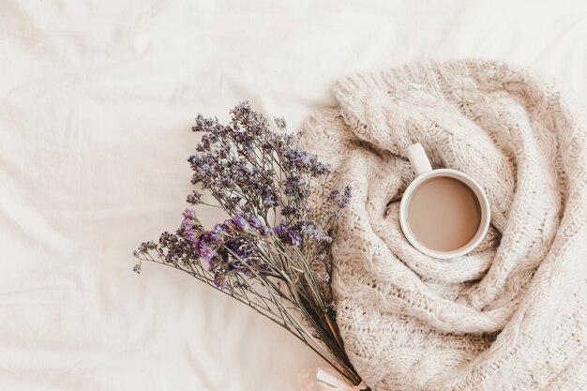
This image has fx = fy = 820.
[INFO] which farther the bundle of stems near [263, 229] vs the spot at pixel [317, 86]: the spot at pixel [317, 86]
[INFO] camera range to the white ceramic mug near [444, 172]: 79.8 cm
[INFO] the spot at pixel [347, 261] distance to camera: 82.2 cm
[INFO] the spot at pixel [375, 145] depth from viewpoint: 84.5 cm
